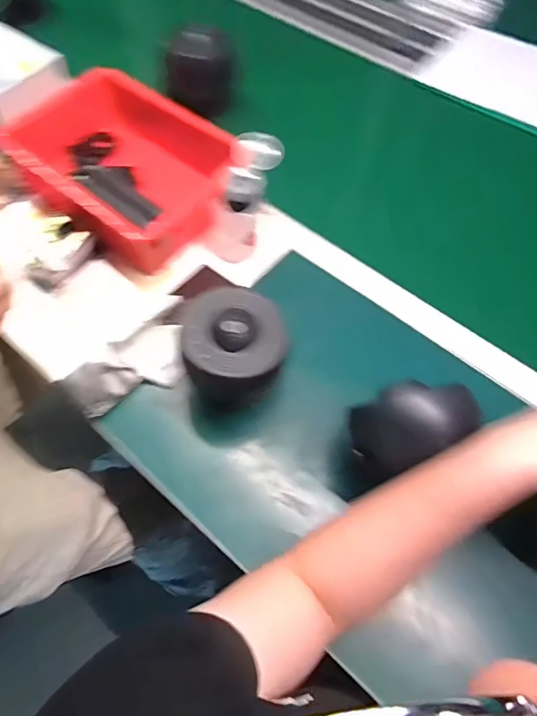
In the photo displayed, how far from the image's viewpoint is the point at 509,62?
2.925 feet

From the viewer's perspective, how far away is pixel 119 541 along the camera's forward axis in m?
0.610

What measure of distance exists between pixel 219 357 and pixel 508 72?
81.9 centimetres

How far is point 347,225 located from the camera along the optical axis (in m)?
1.076

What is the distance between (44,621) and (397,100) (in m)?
1.341

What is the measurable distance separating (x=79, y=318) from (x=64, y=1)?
112.1 centimetres

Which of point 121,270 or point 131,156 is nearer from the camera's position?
point 121,270

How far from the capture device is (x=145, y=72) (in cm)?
133.4

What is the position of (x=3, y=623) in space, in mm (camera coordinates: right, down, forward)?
(-600, 599, 990)

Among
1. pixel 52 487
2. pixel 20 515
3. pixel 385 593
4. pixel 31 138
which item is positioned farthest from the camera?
pixel 31 138

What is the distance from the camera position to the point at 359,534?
1.290 feet

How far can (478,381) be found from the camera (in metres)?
0.572

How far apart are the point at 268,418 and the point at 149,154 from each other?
1.441 feet

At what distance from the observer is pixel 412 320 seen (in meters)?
0.617

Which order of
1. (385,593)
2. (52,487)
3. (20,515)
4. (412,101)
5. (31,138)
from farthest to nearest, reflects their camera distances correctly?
(412,101)
(31,138)
(52,487)
(20,515)
(385,593)

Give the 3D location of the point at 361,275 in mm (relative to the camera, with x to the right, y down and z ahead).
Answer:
(118, -107, 641)

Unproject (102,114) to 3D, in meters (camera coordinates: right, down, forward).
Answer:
(-0.262, -0.379, 0.716)

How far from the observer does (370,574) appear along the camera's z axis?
14.99 inches

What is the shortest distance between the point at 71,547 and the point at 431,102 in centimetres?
90.3

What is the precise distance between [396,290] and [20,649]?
1.114 meters

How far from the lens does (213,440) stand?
1.695ft

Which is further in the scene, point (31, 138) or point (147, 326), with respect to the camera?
point (31, 138)

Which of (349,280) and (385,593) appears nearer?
(385,593)
